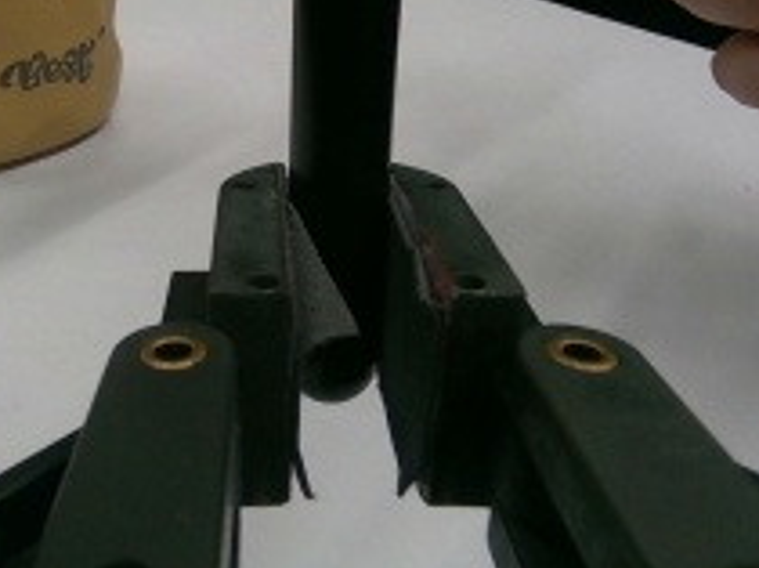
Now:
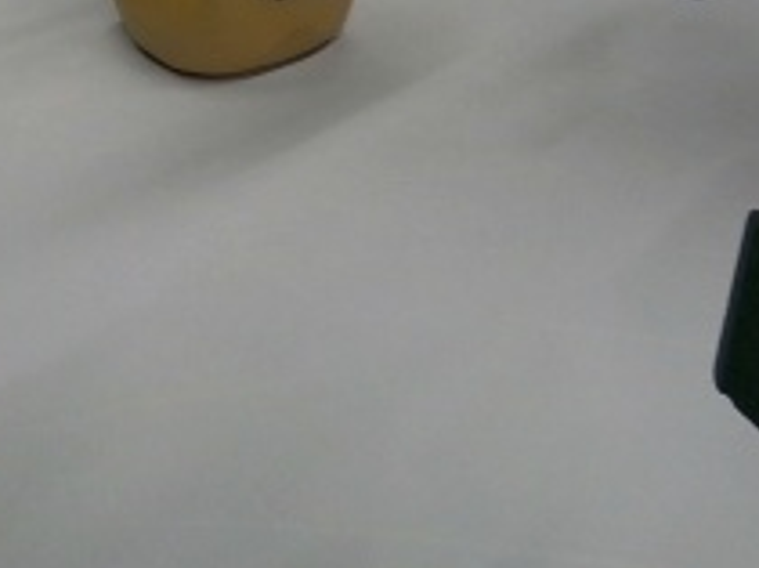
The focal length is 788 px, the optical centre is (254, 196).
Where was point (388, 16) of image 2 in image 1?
[159, 104]
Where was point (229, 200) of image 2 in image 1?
out of view
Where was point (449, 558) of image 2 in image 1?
out of view
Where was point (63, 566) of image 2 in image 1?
out of view
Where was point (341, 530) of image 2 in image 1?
out of view
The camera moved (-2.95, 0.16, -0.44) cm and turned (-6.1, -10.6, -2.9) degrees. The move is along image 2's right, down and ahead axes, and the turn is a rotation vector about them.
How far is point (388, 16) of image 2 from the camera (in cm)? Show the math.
Match in image 1: (159, 104)
Lens distortion: small
Without the rotation = (159, 104) rotated by (6.1, 10.6, 2.9) degrees = (312, 17)
Disparity in x = 312 - 388 = -76 px
Pixels from centre = 312 - 254 = 58 px
Depth = (focal length * move right - pixels from centre * move ahead) / disparity = (788 * (-2.95) - 58 * (-0.44)) / (-76) = (-2324.6 - (-25.52)) / (-76) = -2299.08 / (-76) = 30.3 cm
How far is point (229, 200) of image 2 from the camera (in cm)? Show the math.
Match in image 1: out of view, so can't triangulate
Depth ≈ 21.3 cm
